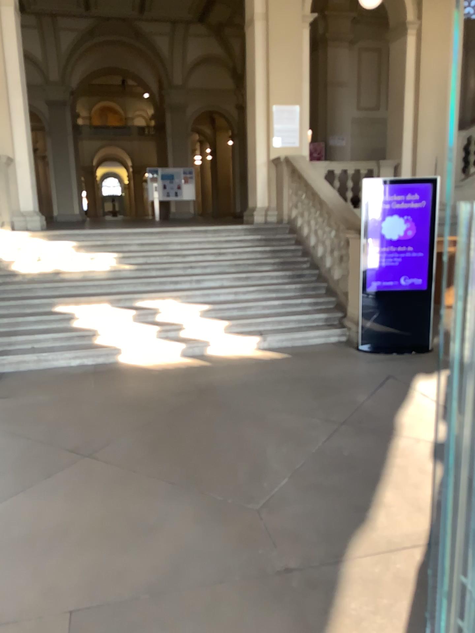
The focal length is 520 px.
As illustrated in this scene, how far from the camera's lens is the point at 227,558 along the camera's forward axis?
2.30 metres

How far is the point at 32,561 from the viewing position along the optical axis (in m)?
2.31

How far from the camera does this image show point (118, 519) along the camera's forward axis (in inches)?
103

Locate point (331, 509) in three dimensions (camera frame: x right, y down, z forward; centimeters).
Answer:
(49, 103, 266)

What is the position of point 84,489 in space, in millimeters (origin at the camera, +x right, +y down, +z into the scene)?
(-852, 1008, 2895)

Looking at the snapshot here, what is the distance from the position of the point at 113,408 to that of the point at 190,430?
0.79 meters

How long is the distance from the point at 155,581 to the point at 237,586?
347mm

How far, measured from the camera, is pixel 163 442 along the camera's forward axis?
3461 millimetres

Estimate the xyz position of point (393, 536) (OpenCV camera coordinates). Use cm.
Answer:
(74, 107, 244)

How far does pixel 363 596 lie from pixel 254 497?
0.84 m

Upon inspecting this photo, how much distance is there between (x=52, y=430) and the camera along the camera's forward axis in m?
3.70

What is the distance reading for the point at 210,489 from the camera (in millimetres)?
2867

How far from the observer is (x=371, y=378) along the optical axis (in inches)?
182

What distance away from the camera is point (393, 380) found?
4.55 meters

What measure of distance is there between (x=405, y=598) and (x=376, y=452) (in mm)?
1257

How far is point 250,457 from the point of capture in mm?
3229
